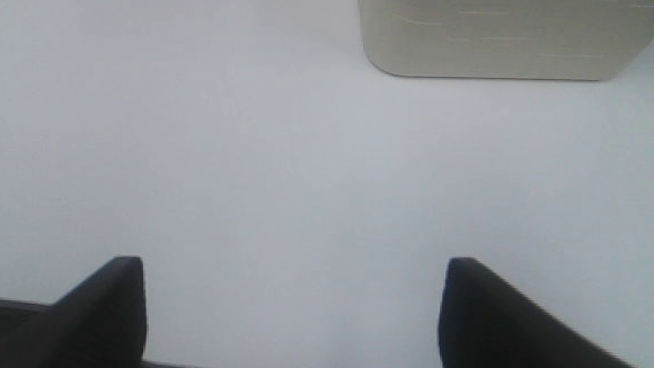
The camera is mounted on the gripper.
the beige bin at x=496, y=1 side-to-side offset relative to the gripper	right: 141 millimetres
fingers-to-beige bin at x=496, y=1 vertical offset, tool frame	up: 30 millimetres
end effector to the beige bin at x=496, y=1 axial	285 millimetres
